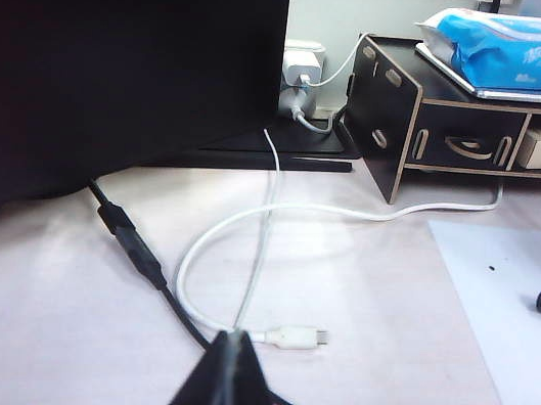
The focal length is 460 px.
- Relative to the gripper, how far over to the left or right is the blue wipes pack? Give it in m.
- 0.19 metres right
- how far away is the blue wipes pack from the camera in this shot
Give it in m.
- 0.40 metres
